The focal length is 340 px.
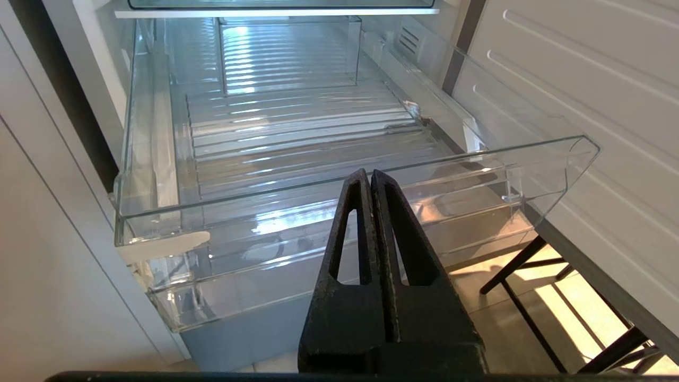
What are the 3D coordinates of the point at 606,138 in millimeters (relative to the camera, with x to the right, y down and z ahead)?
(290, -60, 370)

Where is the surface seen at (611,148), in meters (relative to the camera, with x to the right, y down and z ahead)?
(0.294, -0.047, 0.366)

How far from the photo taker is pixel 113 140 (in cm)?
47.4

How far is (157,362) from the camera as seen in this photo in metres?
0.980

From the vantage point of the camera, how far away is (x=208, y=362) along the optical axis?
925 mm

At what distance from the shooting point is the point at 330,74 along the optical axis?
61.8cm

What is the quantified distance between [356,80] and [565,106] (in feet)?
1.121

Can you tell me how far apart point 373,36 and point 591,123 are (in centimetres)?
41.0

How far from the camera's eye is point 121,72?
44.9cm

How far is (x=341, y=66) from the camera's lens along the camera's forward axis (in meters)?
0.636

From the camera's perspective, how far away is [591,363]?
904mm

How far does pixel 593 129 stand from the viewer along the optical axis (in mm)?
379
